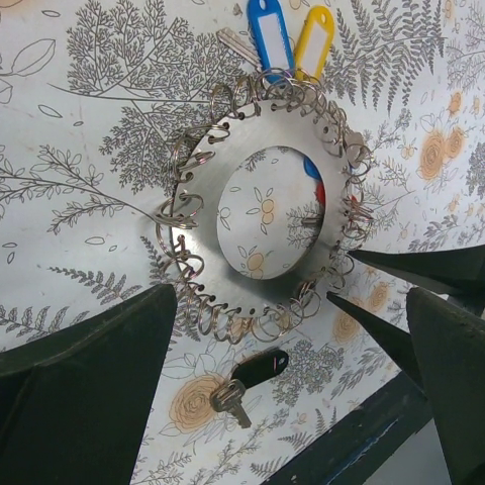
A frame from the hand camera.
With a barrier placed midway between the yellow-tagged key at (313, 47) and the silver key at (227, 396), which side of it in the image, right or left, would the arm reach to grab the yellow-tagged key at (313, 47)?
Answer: Right
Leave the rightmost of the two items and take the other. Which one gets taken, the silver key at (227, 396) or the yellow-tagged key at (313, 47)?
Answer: The silver key
